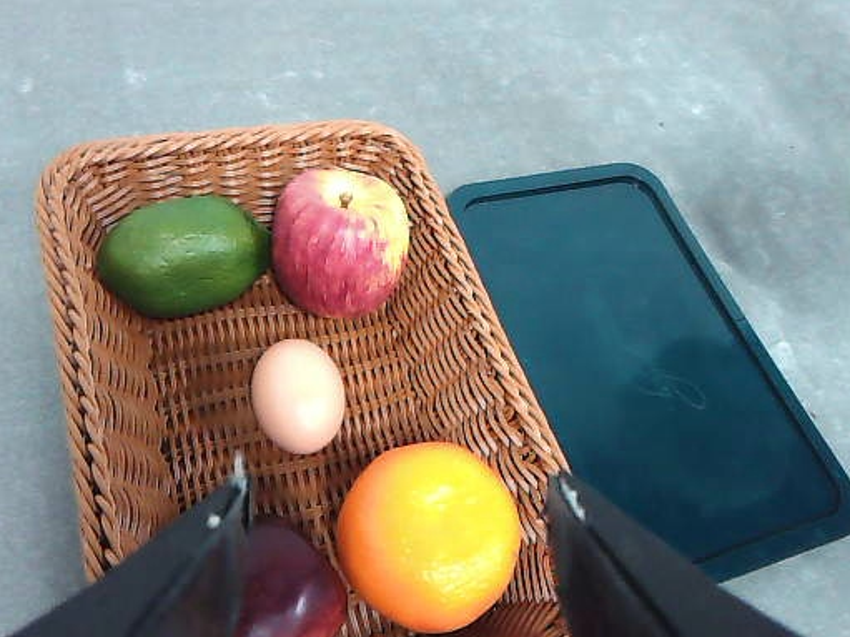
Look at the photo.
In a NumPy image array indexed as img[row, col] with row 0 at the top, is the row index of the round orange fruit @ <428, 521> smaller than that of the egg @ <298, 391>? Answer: no
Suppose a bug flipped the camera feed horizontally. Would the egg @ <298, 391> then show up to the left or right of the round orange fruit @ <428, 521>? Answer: right
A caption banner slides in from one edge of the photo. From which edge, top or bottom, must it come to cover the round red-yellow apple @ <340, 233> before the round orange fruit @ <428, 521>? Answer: top
